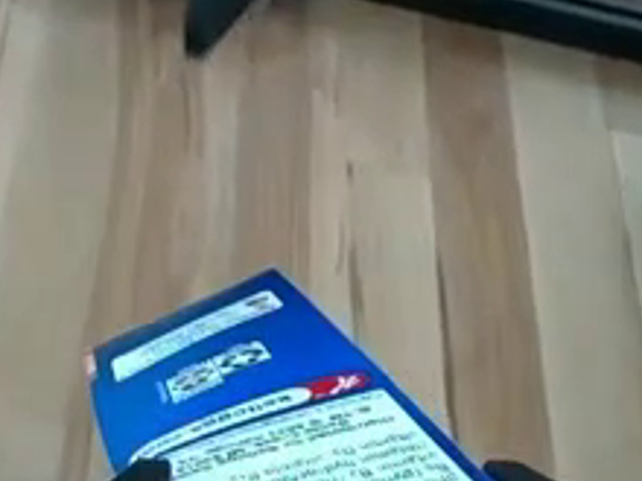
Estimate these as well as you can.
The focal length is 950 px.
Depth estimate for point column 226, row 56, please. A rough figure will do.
0.43 m

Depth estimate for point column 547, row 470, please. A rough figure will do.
0.37 m

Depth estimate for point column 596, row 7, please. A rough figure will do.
0.51 m

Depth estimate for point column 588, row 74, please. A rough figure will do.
0.50 m

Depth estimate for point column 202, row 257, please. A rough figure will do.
0.37 m

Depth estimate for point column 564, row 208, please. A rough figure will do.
0.45 m

